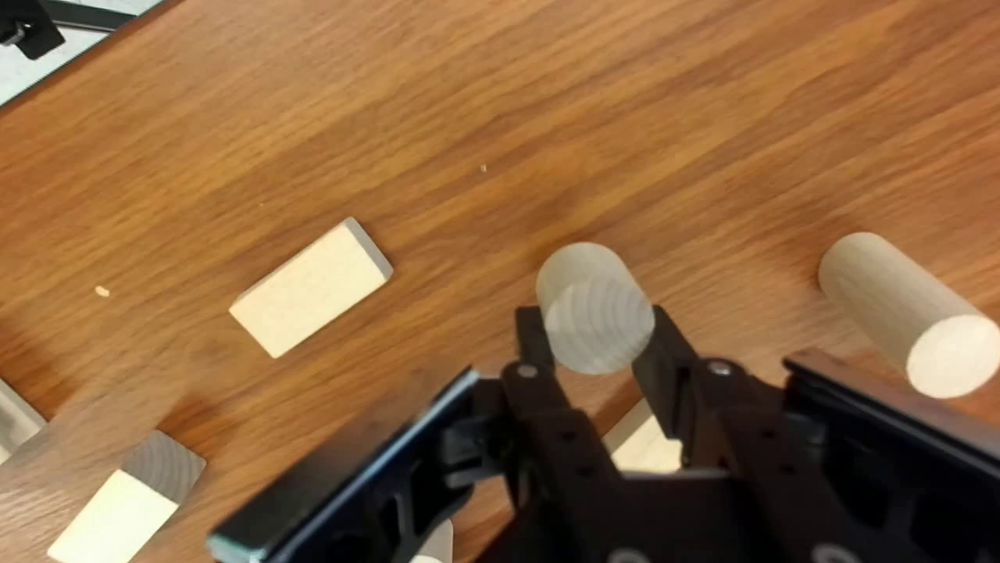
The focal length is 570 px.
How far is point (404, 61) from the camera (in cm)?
21.0
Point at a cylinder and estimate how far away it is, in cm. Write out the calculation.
Location: (932, 333)
Edges: (881, 350), (936, 278)
Apparent size = √((936 − 881)² + (350 − 278)²) = 91 px
Physical size ≈ 3.1 cm
Distance = focal length × physical size ÷ apparent size = 570 × 3.1 ÷ 91 = 19.4 cm
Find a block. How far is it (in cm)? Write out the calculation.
Location: (338, 270)
Edges: (250, 333), (374, 244)
Apparent size = √((374 − 250)² + (333 − 244)²) = 153 px
Physical size ≈ 6.2 cm
Distance = focal length × physical size ÷ apparent size = 570 × 6.2 ÷ 153 = 23.1 cm
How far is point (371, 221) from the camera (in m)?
0.23
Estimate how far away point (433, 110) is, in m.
0.22
